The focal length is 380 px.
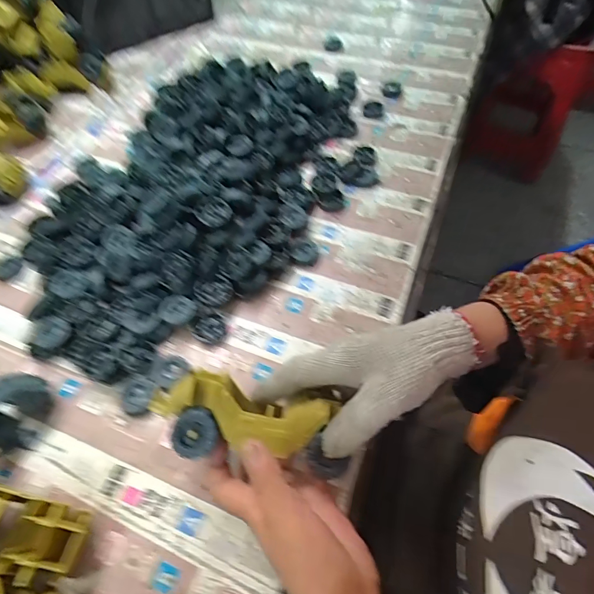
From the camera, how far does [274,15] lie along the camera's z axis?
820 millimetres

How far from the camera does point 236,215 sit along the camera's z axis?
1.648 ft

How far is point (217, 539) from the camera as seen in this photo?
34.3cm

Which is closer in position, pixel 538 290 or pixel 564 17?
pixel 538 290

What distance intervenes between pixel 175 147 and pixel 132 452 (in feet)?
1.361

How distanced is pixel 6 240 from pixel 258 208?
0.362 metres

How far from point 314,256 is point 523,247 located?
4.073 ft

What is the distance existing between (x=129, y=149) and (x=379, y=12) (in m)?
0.567

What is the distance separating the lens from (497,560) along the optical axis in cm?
28.6

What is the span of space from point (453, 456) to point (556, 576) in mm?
184

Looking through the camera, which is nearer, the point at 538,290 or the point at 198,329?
the point at 538,290

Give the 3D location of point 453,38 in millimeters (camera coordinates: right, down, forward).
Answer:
(301, -497, 737)

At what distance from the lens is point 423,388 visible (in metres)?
0.293

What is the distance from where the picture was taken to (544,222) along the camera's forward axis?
142.0 cm

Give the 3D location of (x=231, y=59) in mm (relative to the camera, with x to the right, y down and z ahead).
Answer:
(-133, -480, 775)

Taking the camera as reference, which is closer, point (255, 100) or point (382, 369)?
point (382, 369)

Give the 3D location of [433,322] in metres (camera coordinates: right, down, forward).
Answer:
(0.115, 0.022, 0.322)

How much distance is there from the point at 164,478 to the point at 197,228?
0.935ft

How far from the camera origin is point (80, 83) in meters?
0.707

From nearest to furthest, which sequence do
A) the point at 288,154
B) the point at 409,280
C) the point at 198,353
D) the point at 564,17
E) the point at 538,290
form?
1. the point at 538,290
2. the point at 198,353
3. the point at 409,280
4. the point at 288,154
5. the point at 564,17

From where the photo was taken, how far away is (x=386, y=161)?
1.983ft

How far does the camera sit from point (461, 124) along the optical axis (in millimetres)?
644

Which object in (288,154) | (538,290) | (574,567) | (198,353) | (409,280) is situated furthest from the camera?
(288,154)
